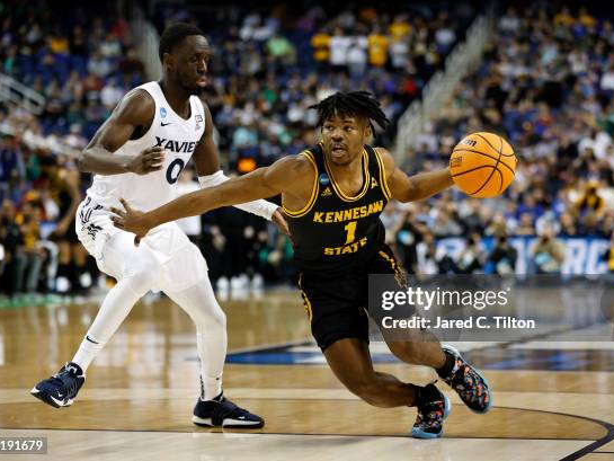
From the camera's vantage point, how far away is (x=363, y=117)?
20.6ft

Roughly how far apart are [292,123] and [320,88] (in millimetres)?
1253

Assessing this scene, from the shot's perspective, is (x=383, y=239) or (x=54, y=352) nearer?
(x=383, y=239)

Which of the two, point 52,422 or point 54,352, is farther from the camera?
point 54,352

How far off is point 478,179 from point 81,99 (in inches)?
760

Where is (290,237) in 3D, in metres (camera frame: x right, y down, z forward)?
(-0.09, 0.04, 6.58)

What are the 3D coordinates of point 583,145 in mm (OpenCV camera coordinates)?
(5057, -1548, 22159)

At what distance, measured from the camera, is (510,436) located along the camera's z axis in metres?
6.23

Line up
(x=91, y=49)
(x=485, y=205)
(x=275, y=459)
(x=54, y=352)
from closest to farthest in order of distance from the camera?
1. (x=275, y=459)
2. (x=54, y=352)
3. (x=485, y=205)
4. (x=91, y=49)

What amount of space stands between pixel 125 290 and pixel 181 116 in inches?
42.7

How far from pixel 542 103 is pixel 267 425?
17.9 m

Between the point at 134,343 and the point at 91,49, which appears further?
the point at 91,49

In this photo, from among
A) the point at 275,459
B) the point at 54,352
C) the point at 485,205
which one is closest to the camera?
the point at 275,459

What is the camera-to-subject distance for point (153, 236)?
6.83m

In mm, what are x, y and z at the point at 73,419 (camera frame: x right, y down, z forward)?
(-1351, 1096, 7003)

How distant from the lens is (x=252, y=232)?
70.4 feet

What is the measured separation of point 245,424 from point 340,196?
4.84 feet

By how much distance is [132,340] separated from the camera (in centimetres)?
1219

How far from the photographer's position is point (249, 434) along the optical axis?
6.55 metres

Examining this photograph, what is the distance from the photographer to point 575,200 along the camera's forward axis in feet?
66.2

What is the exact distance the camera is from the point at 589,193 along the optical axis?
64.9 feet

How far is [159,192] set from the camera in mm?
6910

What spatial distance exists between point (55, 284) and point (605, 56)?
504 inches
